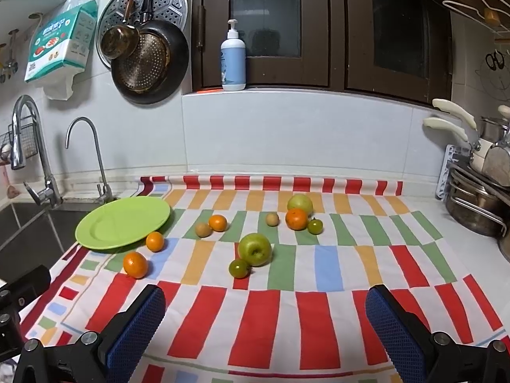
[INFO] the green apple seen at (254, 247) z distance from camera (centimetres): 34.5
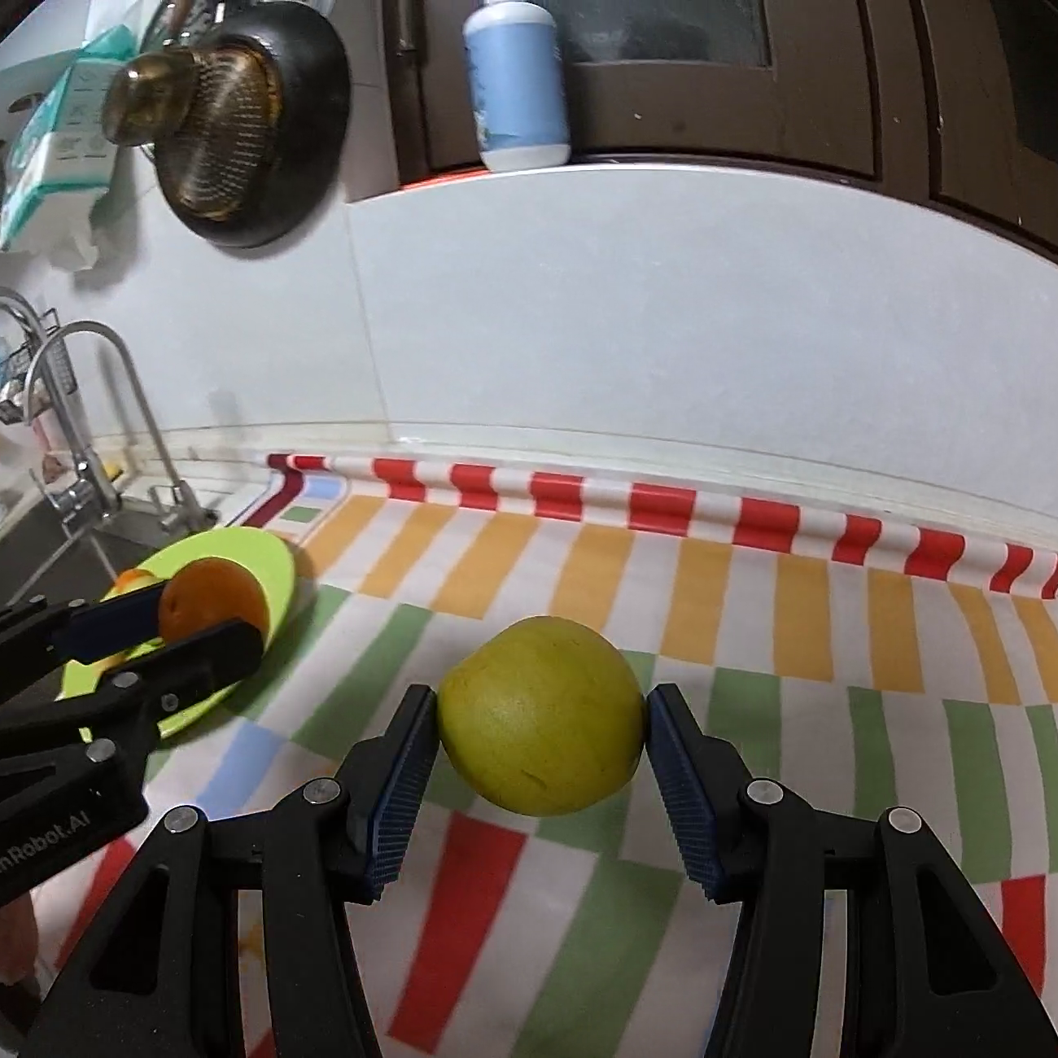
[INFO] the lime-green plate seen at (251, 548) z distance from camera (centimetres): 34.8
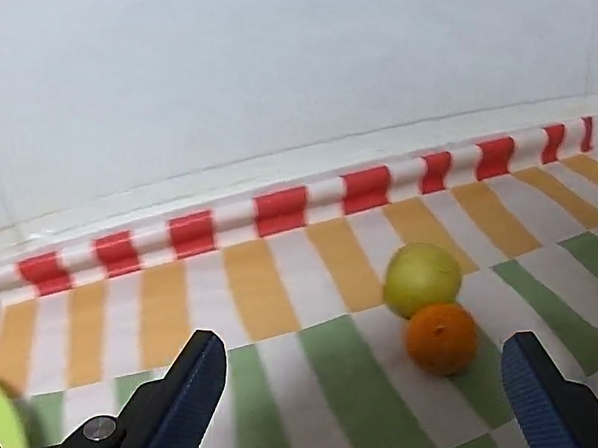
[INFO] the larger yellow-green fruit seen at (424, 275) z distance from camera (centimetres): 26.9
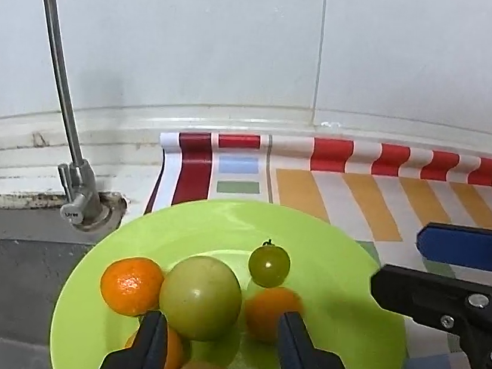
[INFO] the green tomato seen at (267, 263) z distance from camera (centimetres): 23.9
